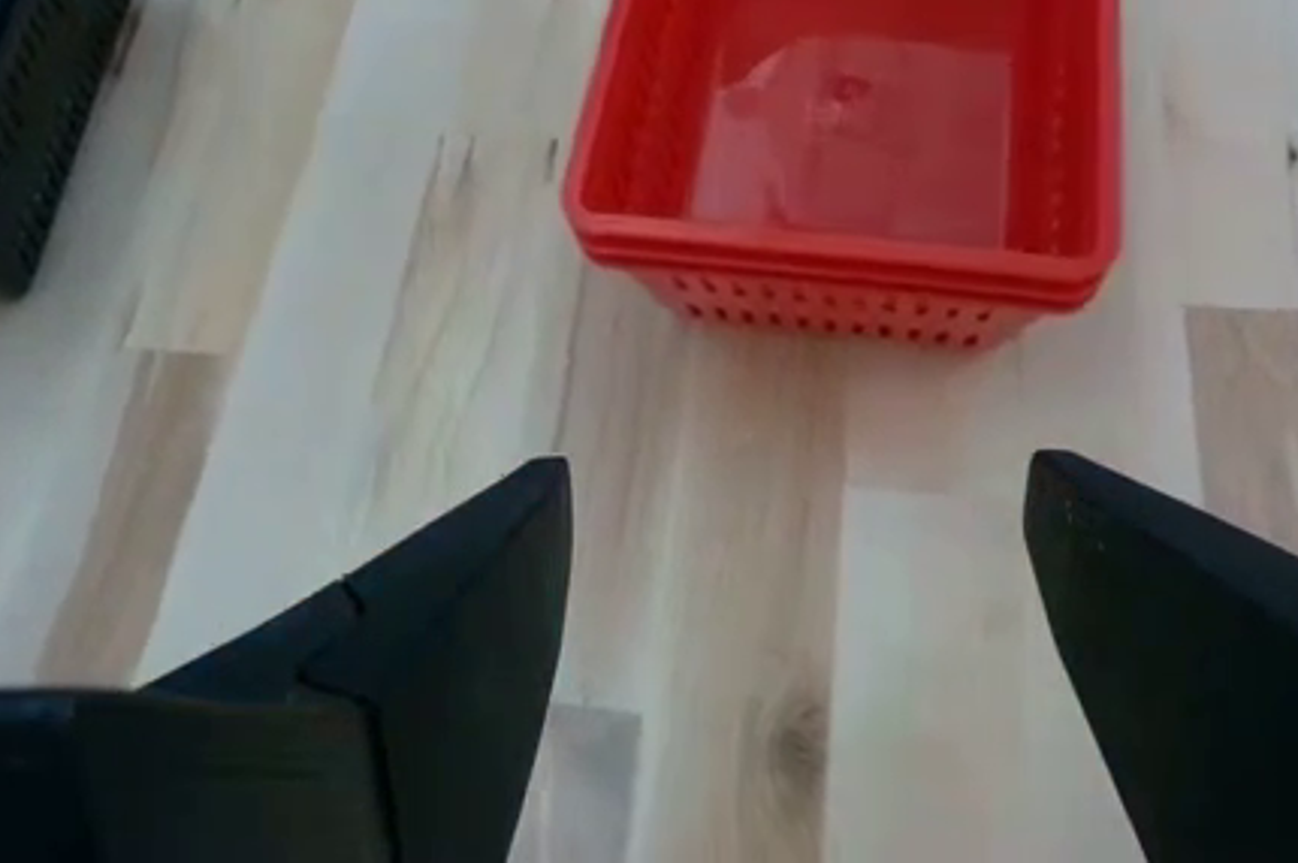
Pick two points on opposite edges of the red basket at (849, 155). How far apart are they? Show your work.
Actual size ≈ 11.5 cm
Edges: (599, 61), (1115, 61)
Size in the image = 1115 - 599 = 516 px
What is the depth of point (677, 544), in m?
0.250
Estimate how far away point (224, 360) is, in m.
0.286
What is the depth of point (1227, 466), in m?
0.244
